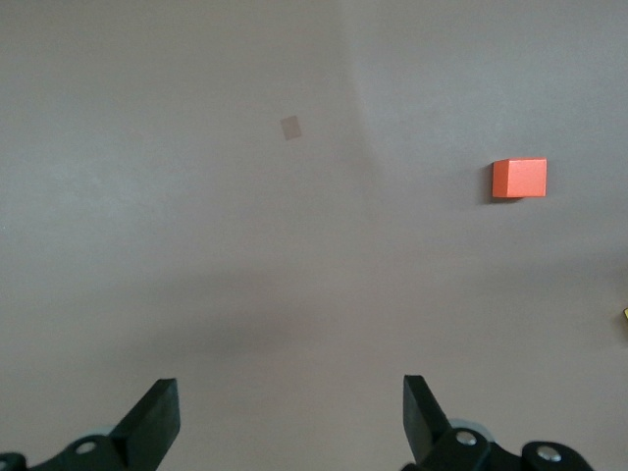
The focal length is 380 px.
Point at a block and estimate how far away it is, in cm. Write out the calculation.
Position in the image: (520, 177)
Opposite edges: (519, 157), (519, 197)
Apparent size = 197 - 157 = 40 px
True size ≈ 5.1 cm
Depth = focal length × true size / apparent size = 380 × 5.1 / 40 = 48.4 cm
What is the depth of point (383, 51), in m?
0.513
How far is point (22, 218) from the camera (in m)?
0.566
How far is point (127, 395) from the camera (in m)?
0.595
